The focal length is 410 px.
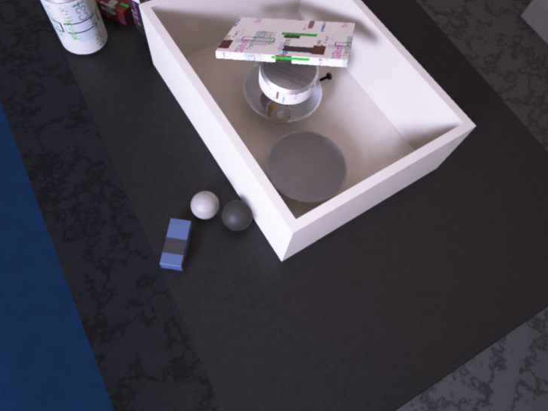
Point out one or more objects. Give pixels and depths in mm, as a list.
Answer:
- can (288,81): 578 mm
- ball (237,215): 561 mm
- book (288,42): 583 mm
- box (176,244): 555 mm

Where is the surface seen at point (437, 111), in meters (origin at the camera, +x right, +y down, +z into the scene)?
(0.234, -0.134, 0.589)

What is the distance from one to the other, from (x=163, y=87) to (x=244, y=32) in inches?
6.57

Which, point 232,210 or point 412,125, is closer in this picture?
point 232,210

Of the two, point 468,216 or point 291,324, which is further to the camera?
point 468,216

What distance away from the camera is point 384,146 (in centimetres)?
67.2

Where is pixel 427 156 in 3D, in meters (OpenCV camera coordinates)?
(0.201, -0.065, 0.541)

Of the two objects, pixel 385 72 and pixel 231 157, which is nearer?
pixel 231 157

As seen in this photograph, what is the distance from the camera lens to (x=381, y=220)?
62.2cm

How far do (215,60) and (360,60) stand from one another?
246 mm

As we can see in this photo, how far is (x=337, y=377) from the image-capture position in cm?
53.0

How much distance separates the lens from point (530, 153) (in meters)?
0.696

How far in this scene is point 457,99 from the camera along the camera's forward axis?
0.728 meters

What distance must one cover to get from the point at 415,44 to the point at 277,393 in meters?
0.647

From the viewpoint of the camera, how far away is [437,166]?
2.176ft

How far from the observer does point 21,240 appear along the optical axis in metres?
1.000

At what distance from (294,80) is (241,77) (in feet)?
0.501

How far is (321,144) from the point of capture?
0.641m
